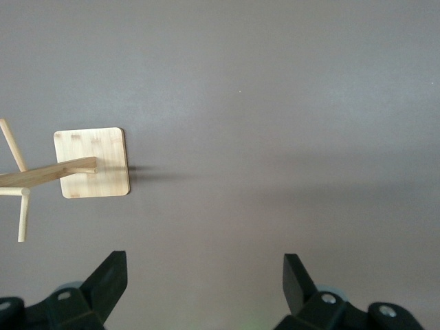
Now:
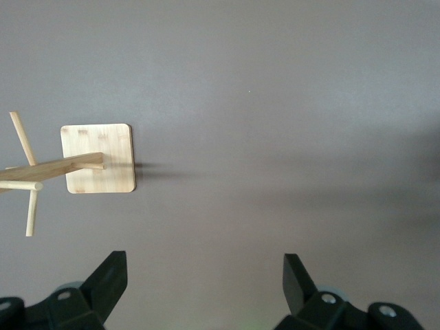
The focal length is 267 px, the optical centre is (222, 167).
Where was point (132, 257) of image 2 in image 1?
[131, 258]
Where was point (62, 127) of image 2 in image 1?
[55, 133]
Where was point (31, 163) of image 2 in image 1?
[22, 170]
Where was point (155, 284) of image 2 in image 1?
[153, 286]
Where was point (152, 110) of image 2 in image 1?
[143, 113]
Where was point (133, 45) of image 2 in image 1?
[123, 49]
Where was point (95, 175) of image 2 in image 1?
[89, 179]
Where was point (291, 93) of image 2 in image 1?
[281, 92]
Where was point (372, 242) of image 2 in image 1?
[368, 238]
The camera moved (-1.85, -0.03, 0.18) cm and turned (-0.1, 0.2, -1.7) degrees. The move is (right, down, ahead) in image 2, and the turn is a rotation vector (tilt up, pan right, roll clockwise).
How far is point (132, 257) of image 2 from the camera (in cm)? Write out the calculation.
In image 1: (131, 258)
Lens distortion: small
Corrected for the turn = (131, 258) rotated by (0.1, -0.2, 1.7) degrees = (127, 255)
Disparity in x = 127 − 132 = -5 px, too small to triangulate
Depth by eye ≈ 66.5 cm
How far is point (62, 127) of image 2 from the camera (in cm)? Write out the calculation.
In image 1: (55, 133)
Lens distortion: small
Corrected for the turn = (55, 133) rotated by (0.1, -0.2, 1.7) degrees = (55, 127)
Disparity in x = 55 − 62 = -7 px, too small to triangulate
Depth by eye ≈ 60.8 cm
